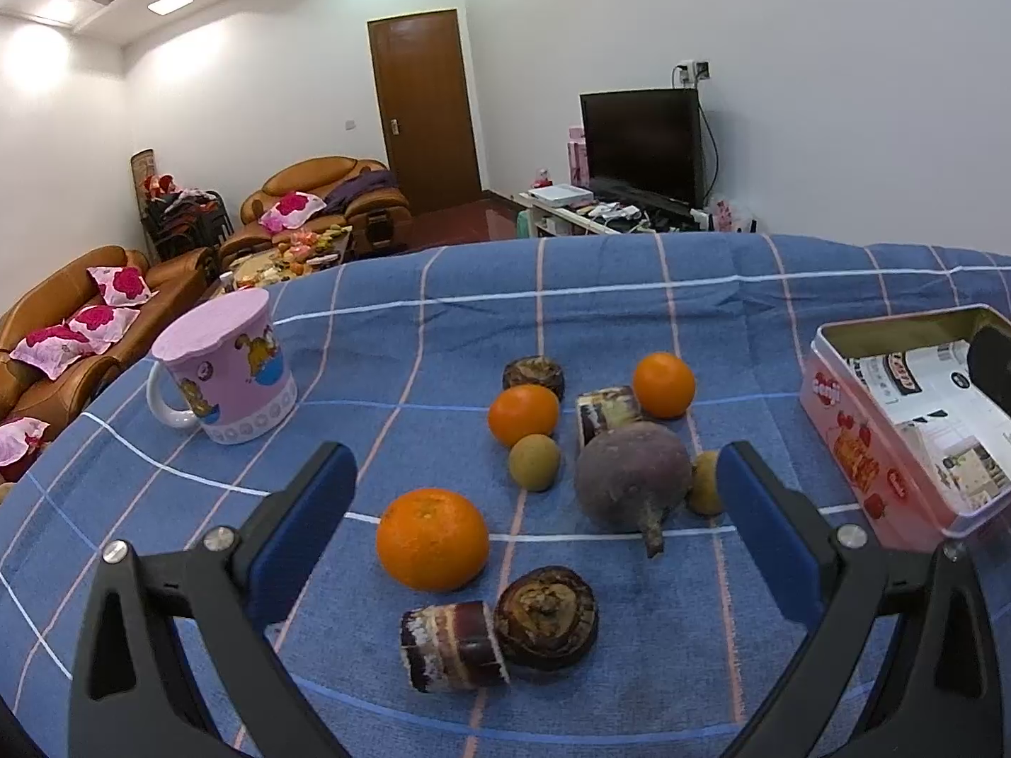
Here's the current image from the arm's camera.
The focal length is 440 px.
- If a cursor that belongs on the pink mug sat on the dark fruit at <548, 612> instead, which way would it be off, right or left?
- Right
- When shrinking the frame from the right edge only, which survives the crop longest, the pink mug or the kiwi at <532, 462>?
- The pink mug
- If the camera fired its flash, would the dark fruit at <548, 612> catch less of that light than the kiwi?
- No
